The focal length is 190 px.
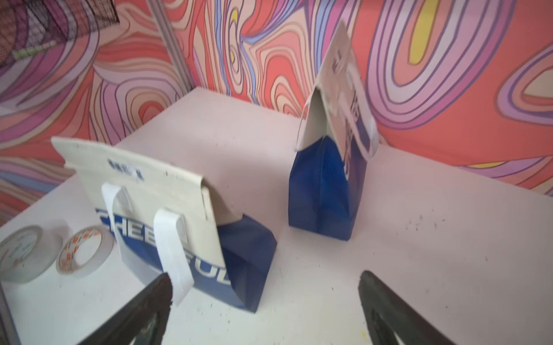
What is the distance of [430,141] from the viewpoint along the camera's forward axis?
0.446 metres

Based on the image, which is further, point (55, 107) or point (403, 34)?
point (55, 107)

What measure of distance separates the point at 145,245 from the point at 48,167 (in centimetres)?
59.0

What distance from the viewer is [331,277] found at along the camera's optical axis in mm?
330

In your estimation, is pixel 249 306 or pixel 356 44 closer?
pixel 249 306

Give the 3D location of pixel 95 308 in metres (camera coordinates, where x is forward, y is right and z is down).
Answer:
(0.341, -0.303, 0.225)

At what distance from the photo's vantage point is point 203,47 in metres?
0.661

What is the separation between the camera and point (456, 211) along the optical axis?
374 mm

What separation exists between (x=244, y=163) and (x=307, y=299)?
318 millimetres

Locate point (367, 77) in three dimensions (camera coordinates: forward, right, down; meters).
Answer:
(0.446, 0.232, -0.203)

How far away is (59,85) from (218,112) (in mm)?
420

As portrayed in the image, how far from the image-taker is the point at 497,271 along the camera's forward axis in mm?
310

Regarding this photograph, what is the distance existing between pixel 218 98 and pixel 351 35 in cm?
47.6

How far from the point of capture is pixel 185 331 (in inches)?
12.08

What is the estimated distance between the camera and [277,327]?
297 mm

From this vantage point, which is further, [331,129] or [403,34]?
[403,34]

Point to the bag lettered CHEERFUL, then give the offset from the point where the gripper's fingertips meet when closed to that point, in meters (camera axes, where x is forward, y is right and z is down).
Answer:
(167, 209), offset (0.080, -0.091, -0.019)

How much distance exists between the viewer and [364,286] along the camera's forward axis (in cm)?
9.0
